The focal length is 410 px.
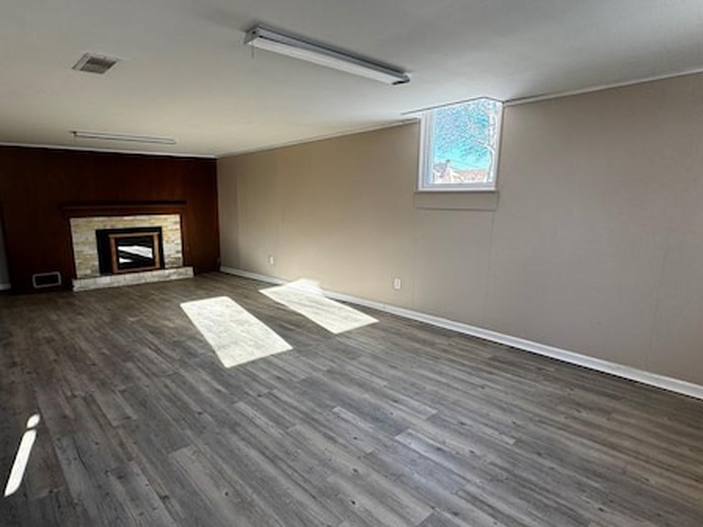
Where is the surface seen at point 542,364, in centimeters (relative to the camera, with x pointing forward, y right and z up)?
(394, 170, -94)

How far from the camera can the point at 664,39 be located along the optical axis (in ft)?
9.00

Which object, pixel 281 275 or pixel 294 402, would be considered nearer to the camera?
pixel 294 402

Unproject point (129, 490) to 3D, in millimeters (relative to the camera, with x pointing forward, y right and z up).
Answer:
(1950, -1181, -1202)

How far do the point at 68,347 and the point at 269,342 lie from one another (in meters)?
2.07

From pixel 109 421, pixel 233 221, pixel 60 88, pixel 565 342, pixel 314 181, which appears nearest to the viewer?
pixel 109 421

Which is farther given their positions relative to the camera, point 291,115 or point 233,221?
point 233,221

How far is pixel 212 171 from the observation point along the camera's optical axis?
7950mm

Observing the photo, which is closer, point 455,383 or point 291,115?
point 455,383

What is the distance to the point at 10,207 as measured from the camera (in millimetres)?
5630

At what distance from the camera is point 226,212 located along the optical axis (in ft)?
26.0

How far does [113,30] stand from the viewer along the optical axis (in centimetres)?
212

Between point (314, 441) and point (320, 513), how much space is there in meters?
0.60

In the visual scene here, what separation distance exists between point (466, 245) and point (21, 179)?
6.49 m

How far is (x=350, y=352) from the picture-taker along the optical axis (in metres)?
4.05

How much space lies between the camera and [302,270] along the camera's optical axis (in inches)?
261

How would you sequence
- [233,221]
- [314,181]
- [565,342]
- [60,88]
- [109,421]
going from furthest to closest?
[233,221]
[314,181]
[565,342]
[60,88]
[109,421]

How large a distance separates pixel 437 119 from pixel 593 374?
3.00 m

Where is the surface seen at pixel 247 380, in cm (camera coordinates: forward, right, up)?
(329, -90, -99)

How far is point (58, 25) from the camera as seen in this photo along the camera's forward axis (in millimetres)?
2022

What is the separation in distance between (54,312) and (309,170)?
4130 millimetres

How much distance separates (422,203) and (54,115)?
13.5 feet

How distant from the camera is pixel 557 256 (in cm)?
404
